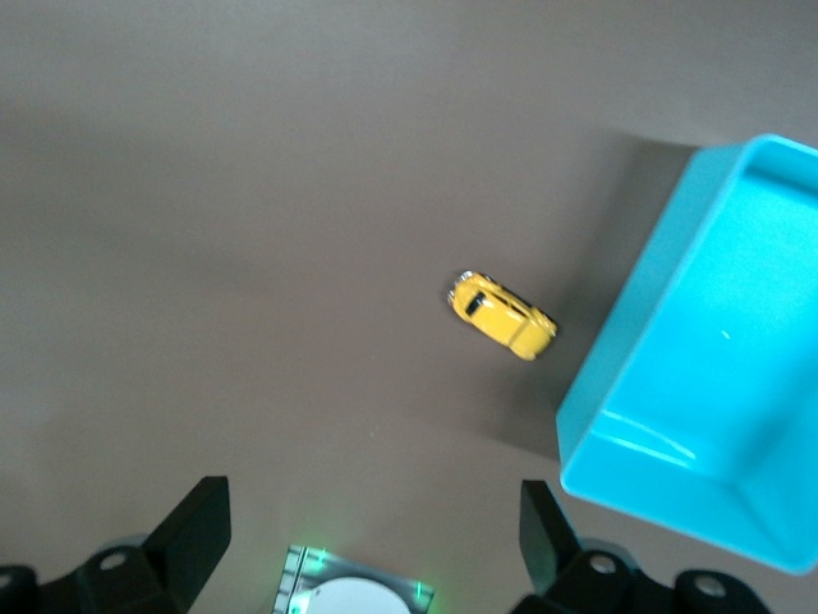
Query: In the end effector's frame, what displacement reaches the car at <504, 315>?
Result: The move is 9.9 cm to the right, 1.9 cm up and 30.0 cm forward.
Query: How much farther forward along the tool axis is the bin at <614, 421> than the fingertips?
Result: That'd be 34.6 cm.
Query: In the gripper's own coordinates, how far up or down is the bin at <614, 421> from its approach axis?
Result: The up/down offset of the bin at <614, 421> from the tool axis, in gripper coordinates, is 10.0 cm down.
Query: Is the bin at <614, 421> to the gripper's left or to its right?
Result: Pretty sure it's right.
